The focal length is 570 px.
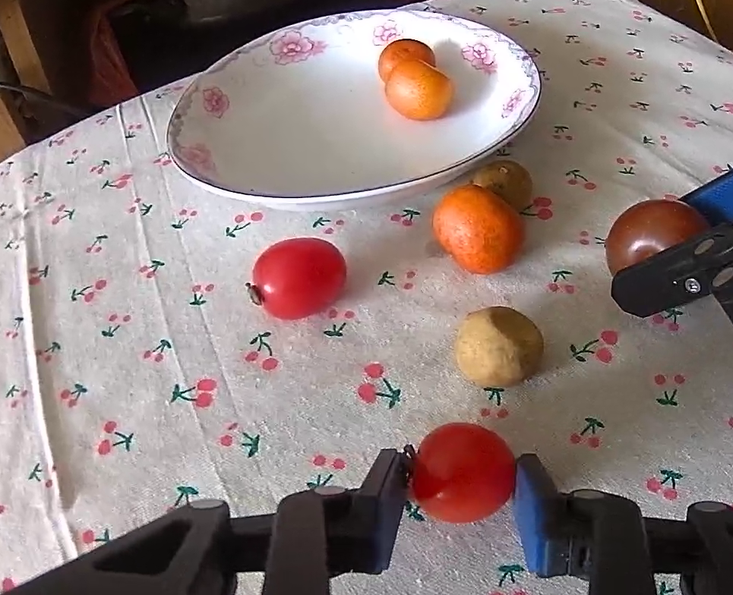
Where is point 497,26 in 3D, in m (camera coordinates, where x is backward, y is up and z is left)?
(-0.352, 0.189, -0.084)

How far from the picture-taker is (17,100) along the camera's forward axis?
1.044 ft

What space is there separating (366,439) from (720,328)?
138mm

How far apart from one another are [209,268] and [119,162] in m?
0.119

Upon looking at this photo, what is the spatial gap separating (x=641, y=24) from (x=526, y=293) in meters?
0.274

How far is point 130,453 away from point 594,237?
200mm

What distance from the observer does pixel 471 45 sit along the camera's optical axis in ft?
0.961

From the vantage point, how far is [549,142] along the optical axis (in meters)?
0.266

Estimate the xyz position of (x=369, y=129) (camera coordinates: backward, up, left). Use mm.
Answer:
(-281, 86, 0)

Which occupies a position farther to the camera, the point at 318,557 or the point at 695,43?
the point at 695,43

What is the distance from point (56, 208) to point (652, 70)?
0.363m

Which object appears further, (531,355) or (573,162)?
(573,162)

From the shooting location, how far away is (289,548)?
0.081 m

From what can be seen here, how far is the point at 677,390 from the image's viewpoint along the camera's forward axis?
0.561ft

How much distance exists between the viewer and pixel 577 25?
1.133 feet

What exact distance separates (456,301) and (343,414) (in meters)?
0.061

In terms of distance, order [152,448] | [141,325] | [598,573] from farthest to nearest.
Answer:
[141,325] > [152,448] > [598,573]

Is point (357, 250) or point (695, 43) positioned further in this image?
point (695, 43)

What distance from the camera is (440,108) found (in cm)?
26.9

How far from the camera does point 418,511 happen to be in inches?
6.29

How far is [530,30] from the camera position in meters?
0.345

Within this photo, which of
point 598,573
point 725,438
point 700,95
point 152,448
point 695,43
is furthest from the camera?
point 695,43

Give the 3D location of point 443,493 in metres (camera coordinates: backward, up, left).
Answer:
(-0.137, -0.050, -0.019)
